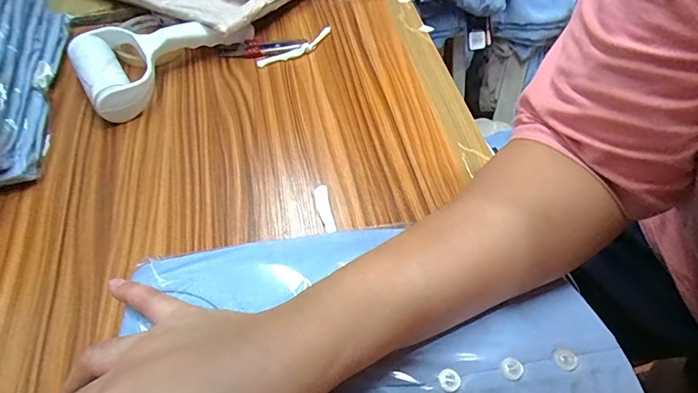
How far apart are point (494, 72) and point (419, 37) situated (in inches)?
24.31

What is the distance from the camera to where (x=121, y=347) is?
0.206 metres

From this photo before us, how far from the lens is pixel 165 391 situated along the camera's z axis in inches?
6.62

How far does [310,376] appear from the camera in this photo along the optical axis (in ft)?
0.569

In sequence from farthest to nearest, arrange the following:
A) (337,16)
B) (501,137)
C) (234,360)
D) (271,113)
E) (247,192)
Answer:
(501,137) > (337,16) > (271,113) > (247,192) > (234,360)

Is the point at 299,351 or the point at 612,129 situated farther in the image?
the point at 612,129

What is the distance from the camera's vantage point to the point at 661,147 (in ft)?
0.714

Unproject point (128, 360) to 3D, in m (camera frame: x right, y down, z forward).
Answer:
(-0.096, 0.071, 0.187)

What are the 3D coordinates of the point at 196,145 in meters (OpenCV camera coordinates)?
(-0.150, -0.050, 0.422)

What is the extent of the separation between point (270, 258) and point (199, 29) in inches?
12.66

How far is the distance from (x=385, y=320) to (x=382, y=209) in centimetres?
18.6

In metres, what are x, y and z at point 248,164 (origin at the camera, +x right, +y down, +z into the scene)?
(-0.094, -0.030, 0.404)

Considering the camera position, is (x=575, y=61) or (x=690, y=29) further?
(x=575, y=61)

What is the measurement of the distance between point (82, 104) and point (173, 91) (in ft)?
0.302

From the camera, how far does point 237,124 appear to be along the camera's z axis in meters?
0.439

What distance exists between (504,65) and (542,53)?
0.088m

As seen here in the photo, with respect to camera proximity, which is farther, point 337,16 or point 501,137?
point 501,137

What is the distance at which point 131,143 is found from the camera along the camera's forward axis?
1.384ft

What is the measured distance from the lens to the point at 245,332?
18.4cm

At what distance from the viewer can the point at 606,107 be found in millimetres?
224

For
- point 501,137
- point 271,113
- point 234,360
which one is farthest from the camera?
point 501,137

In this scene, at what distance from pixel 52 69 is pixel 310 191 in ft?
0.985

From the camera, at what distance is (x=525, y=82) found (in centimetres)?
100.9
